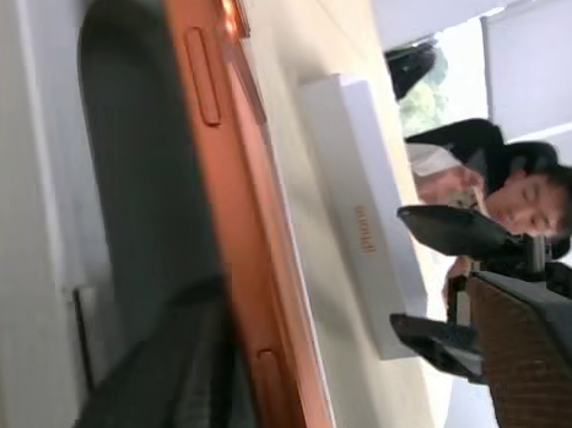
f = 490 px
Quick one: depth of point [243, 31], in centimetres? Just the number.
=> 10.4
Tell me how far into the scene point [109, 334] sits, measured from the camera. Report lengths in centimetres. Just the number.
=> 8.9
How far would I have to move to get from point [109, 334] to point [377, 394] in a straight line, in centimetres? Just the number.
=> 24.2
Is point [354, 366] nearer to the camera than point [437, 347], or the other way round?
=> point [437, 347]
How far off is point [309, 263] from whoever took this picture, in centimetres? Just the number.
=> 25.0
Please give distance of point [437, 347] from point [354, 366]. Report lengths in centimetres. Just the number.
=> 6.7
